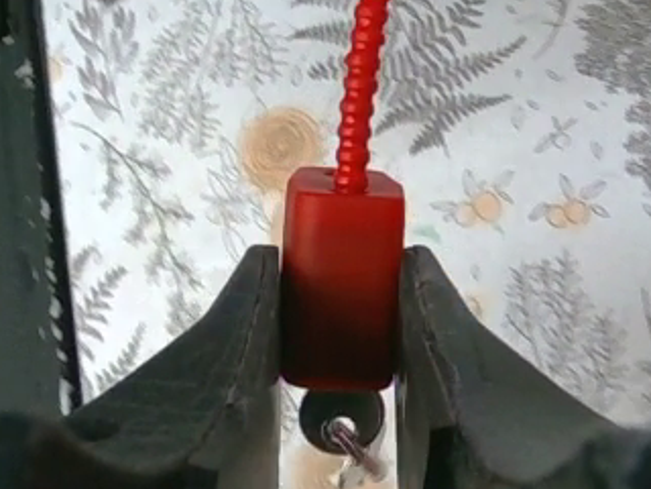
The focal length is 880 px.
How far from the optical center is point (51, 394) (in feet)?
1.347

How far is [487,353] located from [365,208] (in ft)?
0.127

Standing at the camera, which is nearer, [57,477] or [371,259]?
[57,477]

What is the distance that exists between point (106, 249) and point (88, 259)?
0.40 inches

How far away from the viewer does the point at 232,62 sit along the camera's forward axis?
1.382 ft

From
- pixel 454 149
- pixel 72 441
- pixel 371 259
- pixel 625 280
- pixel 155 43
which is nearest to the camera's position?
pixel 72 441

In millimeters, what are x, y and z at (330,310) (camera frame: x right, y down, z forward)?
(1, 9, 132)

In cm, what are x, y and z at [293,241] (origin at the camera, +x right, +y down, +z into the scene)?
(-0.5, -0.1, 13.2)

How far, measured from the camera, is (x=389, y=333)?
133 mm

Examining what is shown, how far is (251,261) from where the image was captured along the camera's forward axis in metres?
0.135

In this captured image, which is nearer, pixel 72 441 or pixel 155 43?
pixel 72 441

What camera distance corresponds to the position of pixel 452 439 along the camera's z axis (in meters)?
0.082

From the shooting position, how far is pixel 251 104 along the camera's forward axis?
0.413 metres

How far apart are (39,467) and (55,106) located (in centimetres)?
43.1

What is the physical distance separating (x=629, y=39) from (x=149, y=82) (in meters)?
0.227

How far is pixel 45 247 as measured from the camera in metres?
0.429

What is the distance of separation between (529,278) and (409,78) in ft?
0.343

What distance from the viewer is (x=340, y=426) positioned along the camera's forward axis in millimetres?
136

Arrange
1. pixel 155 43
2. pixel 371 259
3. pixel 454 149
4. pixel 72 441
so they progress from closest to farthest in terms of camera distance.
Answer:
1. pixel 72 441
2. pixel 371 259
3. pixel 454 149
4. pixel 155 43

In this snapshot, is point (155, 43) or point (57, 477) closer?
point (57, 477)

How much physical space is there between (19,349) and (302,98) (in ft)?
0.581

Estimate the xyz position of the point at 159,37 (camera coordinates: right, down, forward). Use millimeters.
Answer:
(-83, -104, 437)

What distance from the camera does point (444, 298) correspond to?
118 mm
